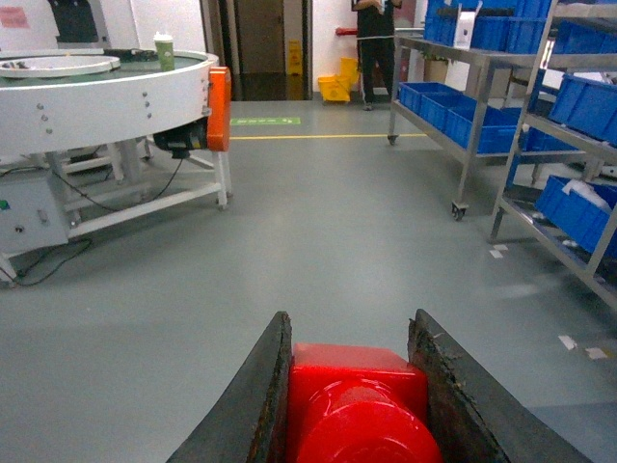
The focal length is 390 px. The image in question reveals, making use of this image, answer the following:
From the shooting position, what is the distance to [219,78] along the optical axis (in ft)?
6.610

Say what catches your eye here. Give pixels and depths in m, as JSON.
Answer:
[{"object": "red block", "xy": [357, 409], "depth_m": 0.071}]

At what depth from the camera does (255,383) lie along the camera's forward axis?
7.1cm

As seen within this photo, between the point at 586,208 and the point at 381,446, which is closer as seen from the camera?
the point at 381,446

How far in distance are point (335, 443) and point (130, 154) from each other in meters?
2.579

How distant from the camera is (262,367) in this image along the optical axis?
7.4cm

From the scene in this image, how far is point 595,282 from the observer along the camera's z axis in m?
1.399

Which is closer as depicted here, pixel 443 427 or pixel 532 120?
pixel 443 427

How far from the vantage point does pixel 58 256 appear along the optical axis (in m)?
1.991

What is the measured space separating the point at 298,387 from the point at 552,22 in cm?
200.9

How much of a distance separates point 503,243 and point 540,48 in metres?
0.957

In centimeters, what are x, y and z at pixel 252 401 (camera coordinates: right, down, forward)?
(-1.1, 2.8, 6.7)

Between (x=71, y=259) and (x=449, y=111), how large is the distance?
7.540 feet

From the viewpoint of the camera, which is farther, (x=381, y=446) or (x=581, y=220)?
(x=581, y=220)

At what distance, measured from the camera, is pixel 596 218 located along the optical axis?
5.020 feet

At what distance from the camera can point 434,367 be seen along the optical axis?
79 millimetres

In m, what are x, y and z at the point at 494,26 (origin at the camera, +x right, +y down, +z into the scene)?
(1.051, -1.249, 2.237)

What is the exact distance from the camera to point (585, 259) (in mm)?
1643
